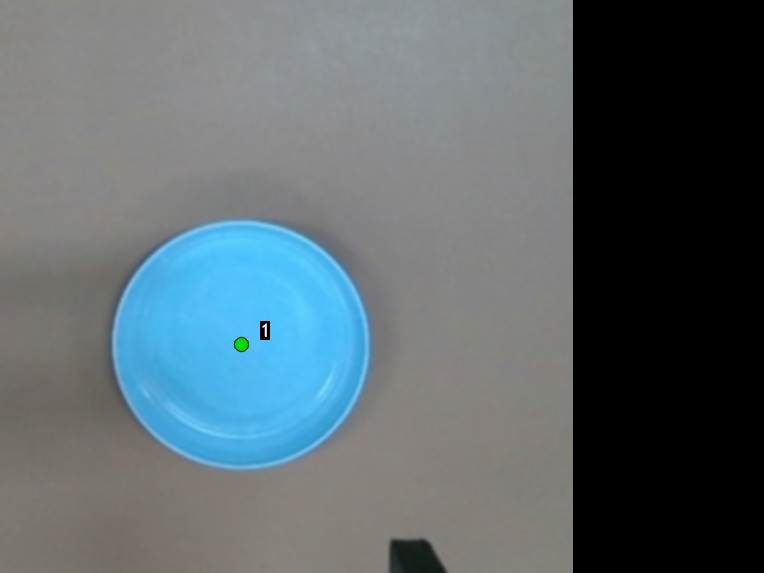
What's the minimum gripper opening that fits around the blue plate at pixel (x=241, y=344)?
About 7.8 in.

